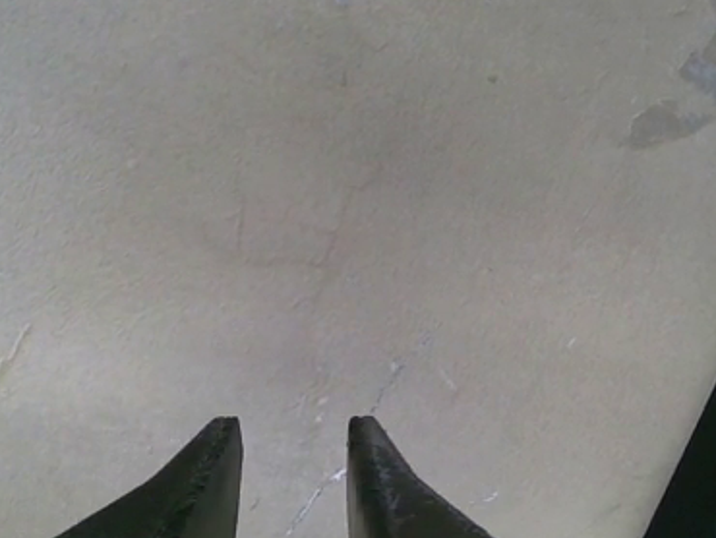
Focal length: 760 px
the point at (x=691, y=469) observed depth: 27.3 cm.
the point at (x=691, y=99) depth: 25.2 cm.
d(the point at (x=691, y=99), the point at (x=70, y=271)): 20.1 cm.
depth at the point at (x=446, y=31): 21.8 cm.
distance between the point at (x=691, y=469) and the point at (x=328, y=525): 13.7 cm.
